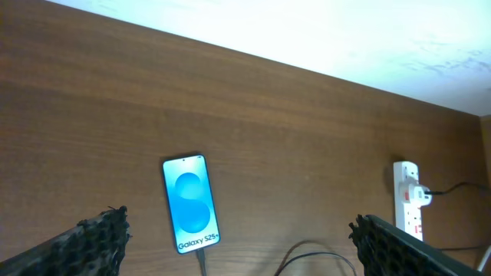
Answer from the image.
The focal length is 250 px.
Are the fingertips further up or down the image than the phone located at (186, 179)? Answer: Down
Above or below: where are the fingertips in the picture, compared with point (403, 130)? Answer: Below
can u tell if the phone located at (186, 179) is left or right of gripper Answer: Left
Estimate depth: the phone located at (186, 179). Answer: 43.2 cm
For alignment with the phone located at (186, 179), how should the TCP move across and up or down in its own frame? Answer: 10.4 cm to the left / 18.2 cm down
